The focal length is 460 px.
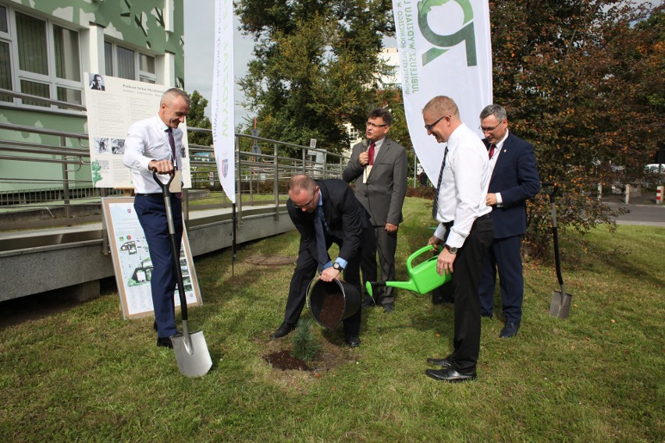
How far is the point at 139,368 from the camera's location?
331cm

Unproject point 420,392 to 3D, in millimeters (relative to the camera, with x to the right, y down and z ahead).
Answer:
(590, 1152, 3098)

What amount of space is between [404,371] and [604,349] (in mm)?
1839

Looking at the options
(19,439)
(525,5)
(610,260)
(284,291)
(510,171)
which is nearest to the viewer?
(19,439)

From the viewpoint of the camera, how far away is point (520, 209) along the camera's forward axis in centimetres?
415

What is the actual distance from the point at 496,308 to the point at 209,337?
3.03 m

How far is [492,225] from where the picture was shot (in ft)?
10.2

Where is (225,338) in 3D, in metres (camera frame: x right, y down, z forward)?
(-0.92, 1.00, 3.93)

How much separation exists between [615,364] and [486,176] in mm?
1885

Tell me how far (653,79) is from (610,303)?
10.0 feet

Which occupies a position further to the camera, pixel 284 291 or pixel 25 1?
pixel 25 1

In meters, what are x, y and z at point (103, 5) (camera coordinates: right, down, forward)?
(-4.79, -4.51, 9.62)

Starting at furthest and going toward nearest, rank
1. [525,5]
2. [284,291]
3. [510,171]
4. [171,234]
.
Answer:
1. [525,5]
2. [284,291]
3. [510,171]
4. [171,234]

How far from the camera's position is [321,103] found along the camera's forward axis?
24.5 metres

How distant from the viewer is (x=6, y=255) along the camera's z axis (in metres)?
3.87

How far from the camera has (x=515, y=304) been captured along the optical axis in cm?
425

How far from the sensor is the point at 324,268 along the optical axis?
3.61 m

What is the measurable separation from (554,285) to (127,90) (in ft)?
18.6

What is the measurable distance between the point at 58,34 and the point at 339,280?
353 inches

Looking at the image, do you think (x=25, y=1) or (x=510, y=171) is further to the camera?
(x=25, y=1)

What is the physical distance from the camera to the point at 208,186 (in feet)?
30.0

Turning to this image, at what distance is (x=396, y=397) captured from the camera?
3045 millimetres

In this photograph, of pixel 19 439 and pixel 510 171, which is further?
pixel 510 171
